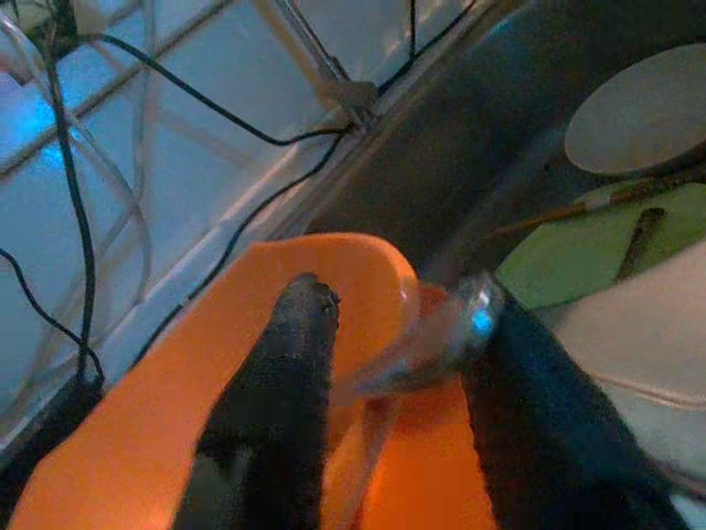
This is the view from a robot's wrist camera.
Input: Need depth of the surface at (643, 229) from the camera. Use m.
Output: 0.381 m
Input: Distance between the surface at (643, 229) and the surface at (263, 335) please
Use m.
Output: 0.404 m
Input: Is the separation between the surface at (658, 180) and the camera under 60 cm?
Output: yes
